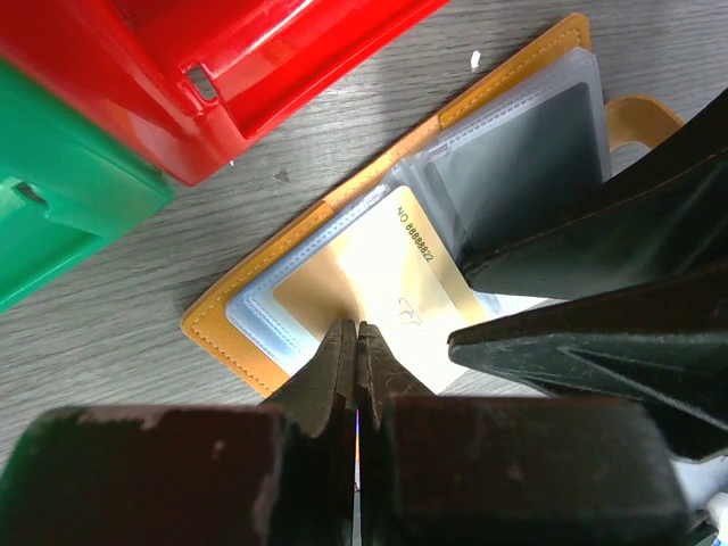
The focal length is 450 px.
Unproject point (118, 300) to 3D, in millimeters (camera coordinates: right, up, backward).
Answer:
(-69, -7, -124)

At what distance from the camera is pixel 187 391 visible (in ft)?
0.49

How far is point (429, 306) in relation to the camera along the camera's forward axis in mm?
163

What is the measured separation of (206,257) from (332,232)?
38mm

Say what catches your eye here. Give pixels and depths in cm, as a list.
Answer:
- tan-orange folder (225, 330): 13.8 cm

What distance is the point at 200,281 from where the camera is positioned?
13.2 centimetres

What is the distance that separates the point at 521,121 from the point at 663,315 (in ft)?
0.24

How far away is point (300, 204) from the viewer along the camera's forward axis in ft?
0.44

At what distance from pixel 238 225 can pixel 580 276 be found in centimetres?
11.3

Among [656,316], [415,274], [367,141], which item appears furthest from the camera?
[415,274]

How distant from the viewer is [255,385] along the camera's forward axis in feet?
0.50

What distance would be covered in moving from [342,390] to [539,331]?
0.218 ft

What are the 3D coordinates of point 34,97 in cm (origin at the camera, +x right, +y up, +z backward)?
(-3.5, 1.9, -4.7)

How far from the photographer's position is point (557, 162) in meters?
0.15

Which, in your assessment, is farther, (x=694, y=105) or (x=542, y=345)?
(x=694, y=105)

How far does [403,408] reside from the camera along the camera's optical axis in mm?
35

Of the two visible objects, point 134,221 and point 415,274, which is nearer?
point 134,221

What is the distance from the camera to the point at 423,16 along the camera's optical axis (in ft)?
0.29
